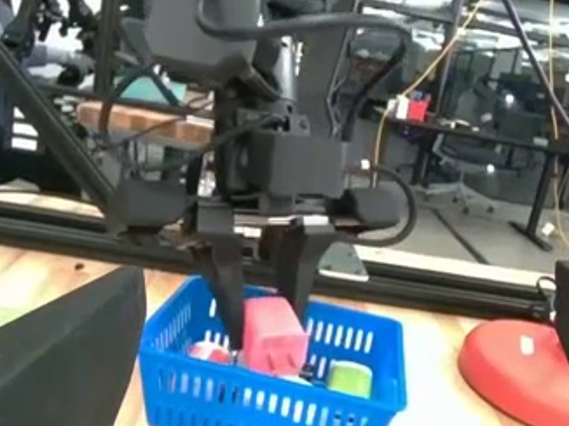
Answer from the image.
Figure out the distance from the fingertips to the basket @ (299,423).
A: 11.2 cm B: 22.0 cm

B: 22.0 cm

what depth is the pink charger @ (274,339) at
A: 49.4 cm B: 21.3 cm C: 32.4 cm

C: 32.4 cm

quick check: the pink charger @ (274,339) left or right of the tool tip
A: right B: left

B: left

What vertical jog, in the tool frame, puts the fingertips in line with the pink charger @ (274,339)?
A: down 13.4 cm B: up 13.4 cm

A: down 13.4 cm

